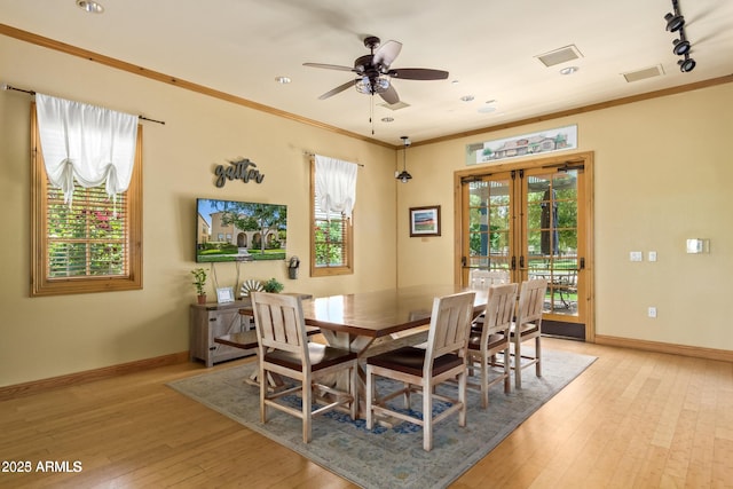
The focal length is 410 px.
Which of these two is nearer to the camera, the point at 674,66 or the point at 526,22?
the point at 526,22

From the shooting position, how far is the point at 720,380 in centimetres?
381

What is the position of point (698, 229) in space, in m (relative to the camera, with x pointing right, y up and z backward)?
(3.70, 0.17, -4.62)

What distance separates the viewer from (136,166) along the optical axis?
4.16 meters

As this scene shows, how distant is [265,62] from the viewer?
404cm

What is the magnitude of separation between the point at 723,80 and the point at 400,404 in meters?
4.86

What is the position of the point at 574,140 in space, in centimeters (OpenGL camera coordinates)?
(275, 138, -548)

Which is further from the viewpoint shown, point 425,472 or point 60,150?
point 60,150

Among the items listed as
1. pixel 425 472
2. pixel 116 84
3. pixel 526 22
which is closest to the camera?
pixel 425 472

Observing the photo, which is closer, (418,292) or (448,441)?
(448,441)

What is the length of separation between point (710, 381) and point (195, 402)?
14.8 feet

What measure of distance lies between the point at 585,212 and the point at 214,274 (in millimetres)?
4702

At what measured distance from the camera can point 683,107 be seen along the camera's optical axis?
4715mm

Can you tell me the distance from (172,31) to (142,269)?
225 centimetres

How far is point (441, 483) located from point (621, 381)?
254cm

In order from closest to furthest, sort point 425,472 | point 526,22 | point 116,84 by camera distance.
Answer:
point 425,472, point 526,22, point 116,84

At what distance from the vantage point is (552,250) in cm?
564

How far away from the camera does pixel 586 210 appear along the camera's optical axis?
537 cm

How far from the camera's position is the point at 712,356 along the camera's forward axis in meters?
4.52

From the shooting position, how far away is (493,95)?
195 inches

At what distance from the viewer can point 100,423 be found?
9.62 feet

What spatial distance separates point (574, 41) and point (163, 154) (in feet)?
13.5

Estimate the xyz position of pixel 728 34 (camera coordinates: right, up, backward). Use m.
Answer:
(3.10, 1.79, -3.55)
